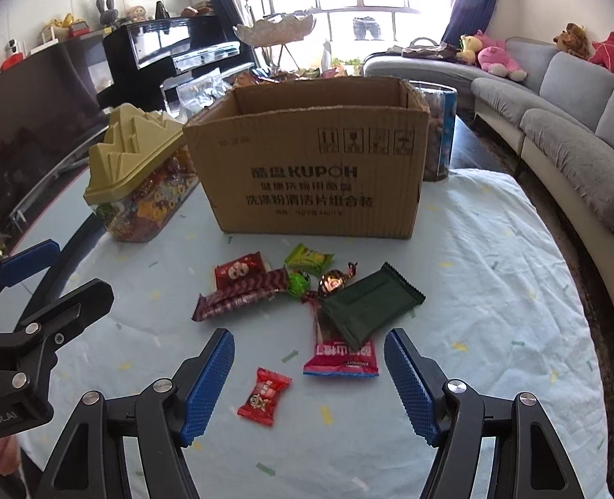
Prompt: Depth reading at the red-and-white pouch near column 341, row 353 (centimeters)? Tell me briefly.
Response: About 18.9 centimetres.

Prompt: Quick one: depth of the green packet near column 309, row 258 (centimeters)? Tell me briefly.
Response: I'd say 26.8 centimetres.

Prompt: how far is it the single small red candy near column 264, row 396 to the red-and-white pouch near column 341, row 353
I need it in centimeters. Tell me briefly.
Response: Roughly 6.6 centimetres.

